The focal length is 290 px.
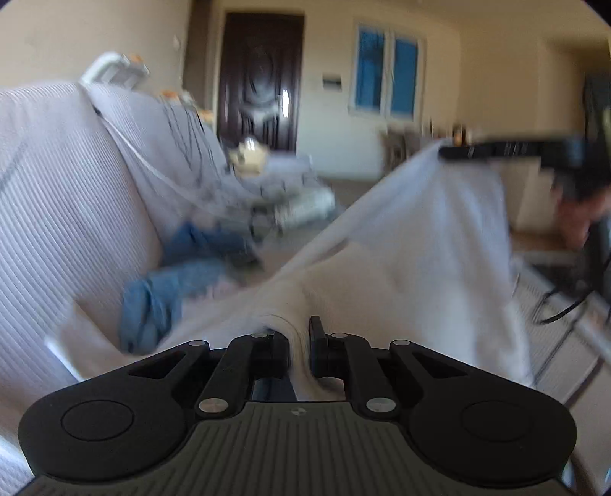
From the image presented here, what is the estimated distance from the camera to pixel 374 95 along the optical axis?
10.729 ft

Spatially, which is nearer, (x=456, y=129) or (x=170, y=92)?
(x=170, y=92)

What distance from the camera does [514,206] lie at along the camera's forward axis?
2.569 meters

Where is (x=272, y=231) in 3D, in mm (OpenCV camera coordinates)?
(-62, -76, 775)

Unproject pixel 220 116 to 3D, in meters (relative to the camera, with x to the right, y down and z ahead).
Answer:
(-0.901, -1.727, 3.097)

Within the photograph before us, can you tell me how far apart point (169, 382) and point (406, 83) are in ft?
14.058

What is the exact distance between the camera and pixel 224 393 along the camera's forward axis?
2.59 inches

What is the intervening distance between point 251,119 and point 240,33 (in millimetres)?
1166

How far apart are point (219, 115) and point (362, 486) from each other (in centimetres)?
365.5

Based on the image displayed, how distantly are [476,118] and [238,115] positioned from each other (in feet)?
10.295

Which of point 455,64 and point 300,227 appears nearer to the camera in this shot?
point 300,227

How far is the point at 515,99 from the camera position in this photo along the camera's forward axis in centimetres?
227.1

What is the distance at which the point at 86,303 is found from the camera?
329 millimetres

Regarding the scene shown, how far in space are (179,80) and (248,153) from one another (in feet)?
2.632

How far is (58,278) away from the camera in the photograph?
0.289 metres

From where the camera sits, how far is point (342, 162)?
3.597 metres

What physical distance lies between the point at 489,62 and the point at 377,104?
1.786m

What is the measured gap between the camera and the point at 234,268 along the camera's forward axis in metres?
0.658

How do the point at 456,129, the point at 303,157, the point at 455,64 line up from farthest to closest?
1. the point at 455,64
2. the point at 456,129
3. the point at 303,157

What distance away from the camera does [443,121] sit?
342.5 cm

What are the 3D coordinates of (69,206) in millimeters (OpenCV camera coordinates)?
(-358, -84, 349)

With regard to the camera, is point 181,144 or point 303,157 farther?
point 303,157

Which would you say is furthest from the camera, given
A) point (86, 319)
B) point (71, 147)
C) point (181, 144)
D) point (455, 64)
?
point (455, 64)
